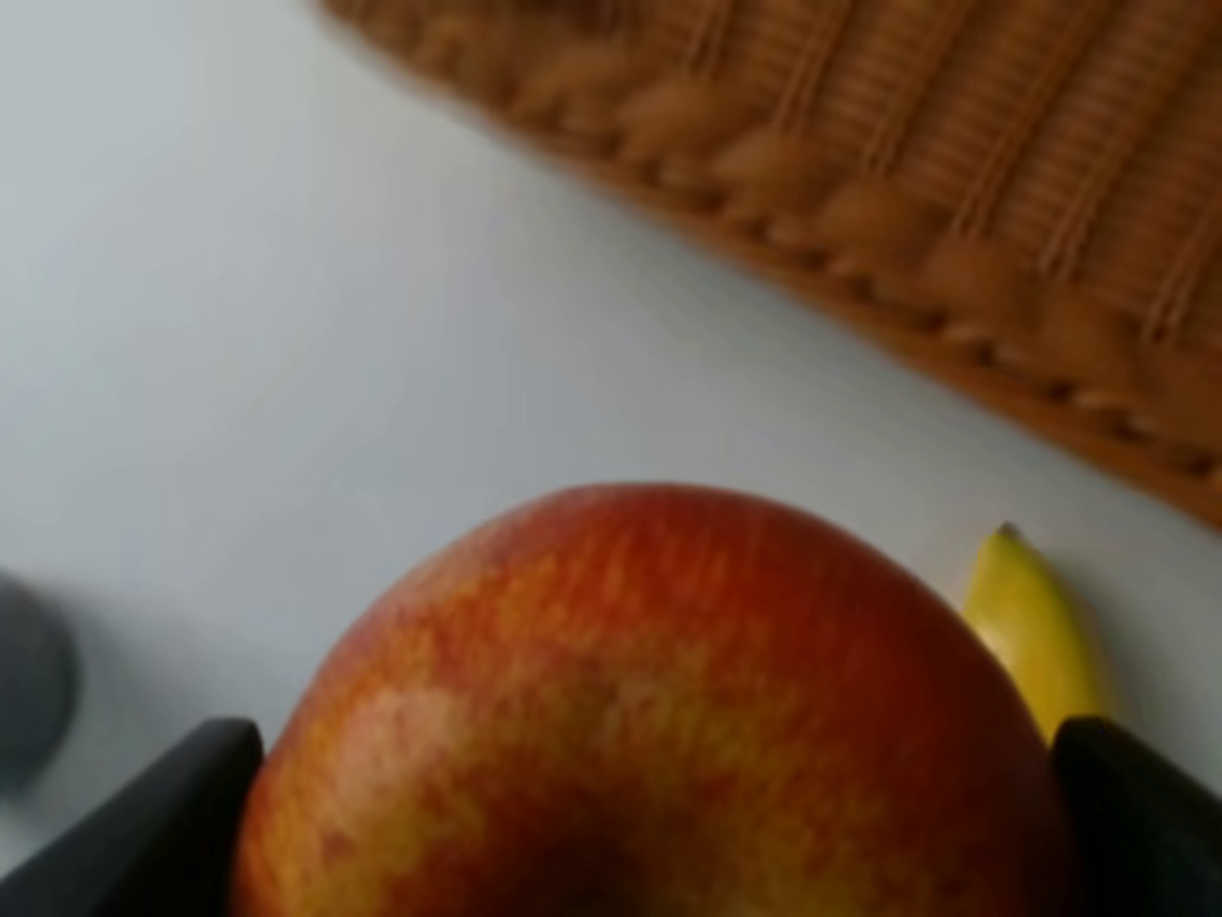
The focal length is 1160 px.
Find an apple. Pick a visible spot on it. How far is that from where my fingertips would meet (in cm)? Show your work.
Where the fingertips would meet: at (639, 750), depth ≈ 12.0 cm
Apple: at (650, 707), depth ≈ 9.1 cm
Forward = object depth - fingertip depth = 9.1 - 12.0 = -2.9 cm
Right of the fingertips ≈ 0.0 cm
Down from the fingertips ≈ -1.1 cm
Total distance = √(forward² + right² + down²) = √((-2.9)² + 0.0² + (-1.1)²) = 3.1 cm
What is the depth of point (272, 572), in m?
0.313
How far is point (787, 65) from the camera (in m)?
0.265
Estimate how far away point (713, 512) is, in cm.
10.5
